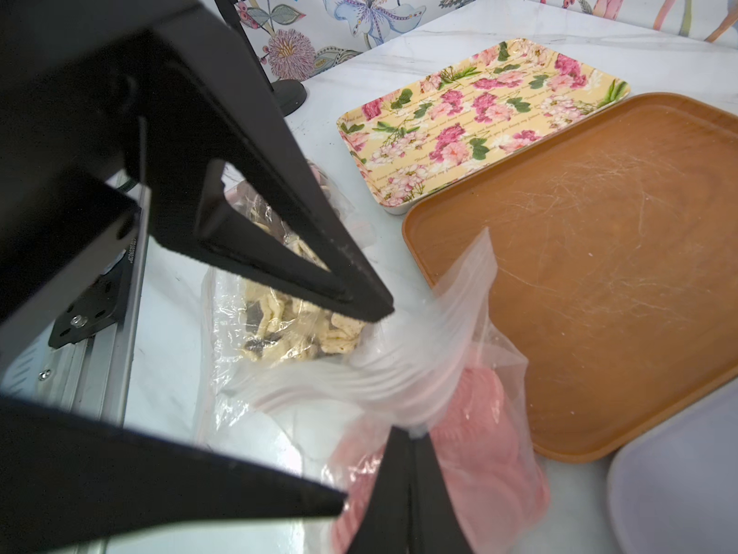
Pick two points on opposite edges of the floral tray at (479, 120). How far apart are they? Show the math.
Actual size ≈ 30.0 cm
Edges: (359, 170), (575, 59)
Apparent size = √((575 - 359)² + (170 - 59)²) = 243 px
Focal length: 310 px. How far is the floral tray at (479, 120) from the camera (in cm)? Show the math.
Distance from the camera = focal length · actual size / apparent size = 310 · 30.0 / 243 = 38.3 cm
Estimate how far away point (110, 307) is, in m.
0.311
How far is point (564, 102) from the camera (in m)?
0.358
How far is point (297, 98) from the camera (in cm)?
51.5
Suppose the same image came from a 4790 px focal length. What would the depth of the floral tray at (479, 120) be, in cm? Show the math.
Distance from the camera = focal length · actual size / apparent size = 4790 · 30.0 / 243 = 591.4 cm
